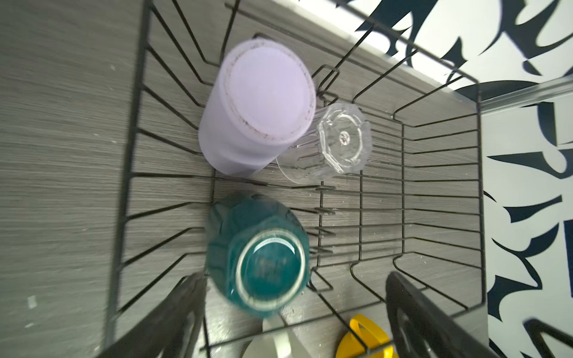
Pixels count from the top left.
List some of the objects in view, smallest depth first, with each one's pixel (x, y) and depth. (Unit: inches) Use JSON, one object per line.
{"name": "clear plastic cup", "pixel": [261, 100], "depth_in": 4.5}
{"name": "teal ceramic mug", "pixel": [257, 255], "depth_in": 4.9}
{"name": "clear plastic cup", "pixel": [338, 141], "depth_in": 7.7}

